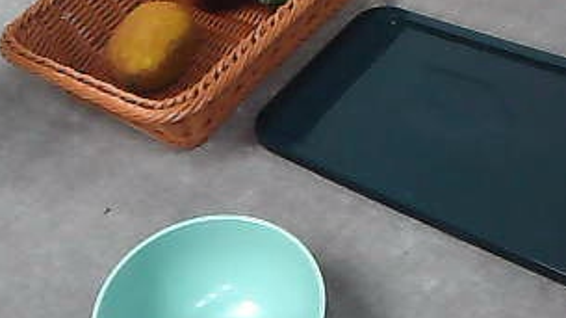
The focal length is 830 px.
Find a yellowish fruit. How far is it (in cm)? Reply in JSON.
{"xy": [149, 45], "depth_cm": 56.7}
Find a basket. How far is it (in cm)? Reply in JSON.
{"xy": [80, 45], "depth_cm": 65.4}
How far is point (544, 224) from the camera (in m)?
0.474
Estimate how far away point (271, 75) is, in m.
0.617
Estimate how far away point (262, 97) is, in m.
0.601
